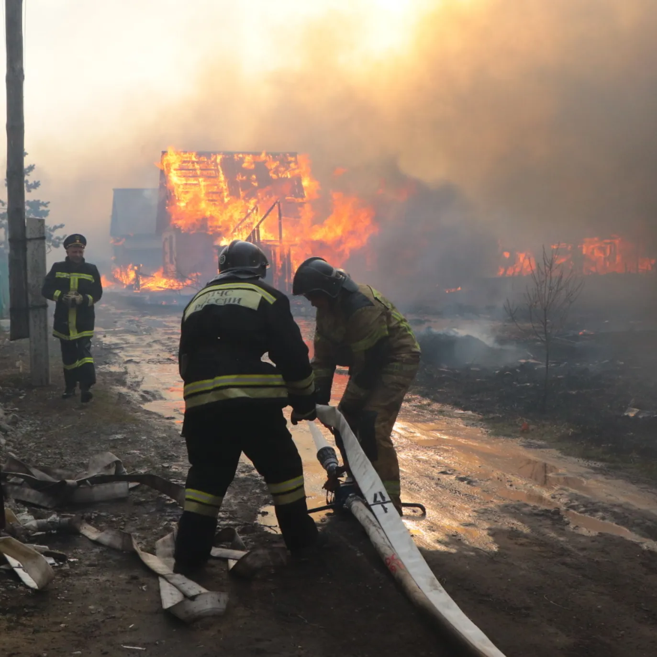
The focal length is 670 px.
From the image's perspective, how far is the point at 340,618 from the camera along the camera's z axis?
124 inches

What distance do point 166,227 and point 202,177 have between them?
6.28 m

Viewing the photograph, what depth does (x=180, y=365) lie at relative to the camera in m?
3.81

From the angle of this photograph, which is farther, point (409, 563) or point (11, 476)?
point (11, 476)

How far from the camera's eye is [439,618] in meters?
2.90

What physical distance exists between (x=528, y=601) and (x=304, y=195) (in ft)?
95.3

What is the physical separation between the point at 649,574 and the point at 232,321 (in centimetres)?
282

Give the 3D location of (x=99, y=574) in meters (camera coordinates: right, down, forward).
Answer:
(-1.17, 1.26, 3.41)

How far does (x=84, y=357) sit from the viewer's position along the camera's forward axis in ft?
26.2

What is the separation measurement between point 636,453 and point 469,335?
7.65m

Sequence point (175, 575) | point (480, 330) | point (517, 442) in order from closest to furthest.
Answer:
point (175, 575), point (517, 442), point (480, 330)

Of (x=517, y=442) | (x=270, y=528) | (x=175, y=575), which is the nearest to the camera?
(x=175, y=575)

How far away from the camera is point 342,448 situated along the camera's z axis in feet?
15.5

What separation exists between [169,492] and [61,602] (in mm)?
1605

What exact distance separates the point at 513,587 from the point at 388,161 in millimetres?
28373

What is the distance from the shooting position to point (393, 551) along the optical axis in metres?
3.61

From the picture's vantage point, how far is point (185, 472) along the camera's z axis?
562 centimetres

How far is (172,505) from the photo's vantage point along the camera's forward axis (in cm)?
465

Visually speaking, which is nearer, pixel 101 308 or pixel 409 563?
pixel 409 563

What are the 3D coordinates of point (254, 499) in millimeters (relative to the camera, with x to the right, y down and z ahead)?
(-557, 1295, 5031)

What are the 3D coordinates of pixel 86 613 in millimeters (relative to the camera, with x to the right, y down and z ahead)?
(-1072, 1263, 2951)

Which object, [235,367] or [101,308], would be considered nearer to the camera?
[235,367]

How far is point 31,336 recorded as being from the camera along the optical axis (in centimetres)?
887
